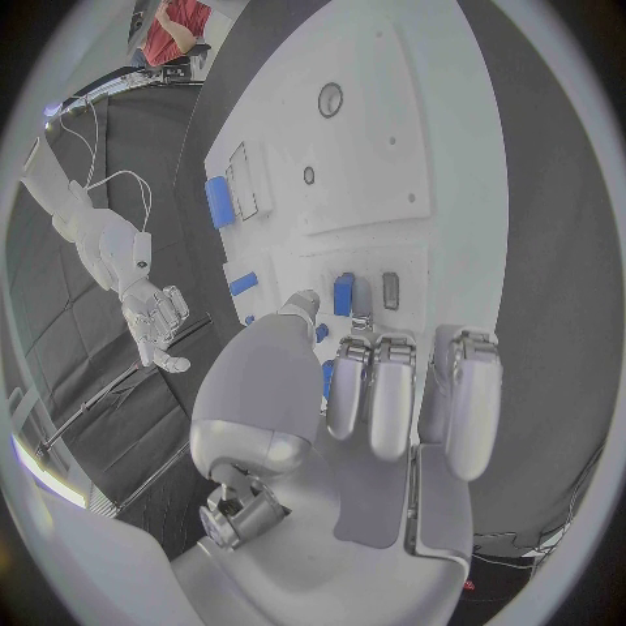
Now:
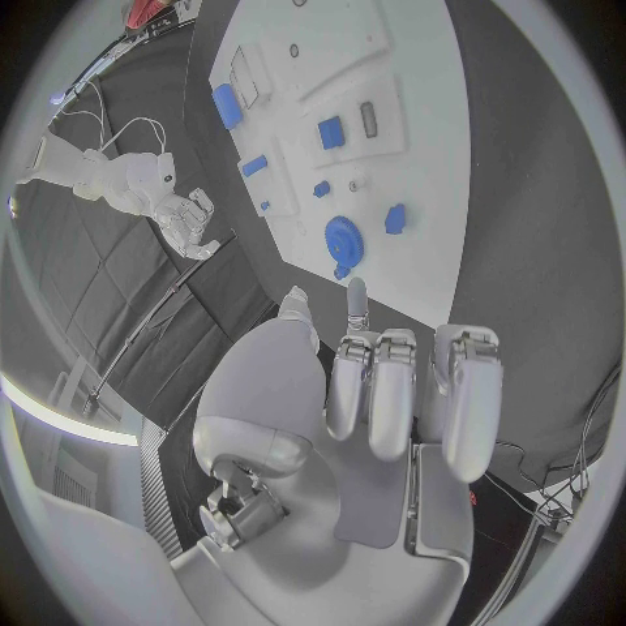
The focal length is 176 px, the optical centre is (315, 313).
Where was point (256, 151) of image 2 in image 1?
[246, 265]
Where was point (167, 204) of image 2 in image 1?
[137, 292]
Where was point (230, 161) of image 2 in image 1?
[215, 254]
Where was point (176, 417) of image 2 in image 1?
[128, 497]
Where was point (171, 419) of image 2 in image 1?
[123, 497]
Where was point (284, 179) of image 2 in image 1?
[276, 307]
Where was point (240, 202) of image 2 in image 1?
[220, 298]
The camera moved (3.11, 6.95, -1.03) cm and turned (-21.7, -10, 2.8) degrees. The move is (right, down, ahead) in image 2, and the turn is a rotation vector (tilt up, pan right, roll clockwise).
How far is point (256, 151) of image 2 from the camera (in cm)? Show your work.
In image 1: (246, 265)
Lens distortion: too large to triangulate
Estimated depth ≈ 23.6 cm
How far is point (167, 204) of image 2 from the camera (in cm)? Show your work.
In image 1: (137, 292)
Lens distortion: too large to triangulate
Estimated depth ≈ 25.4 cm
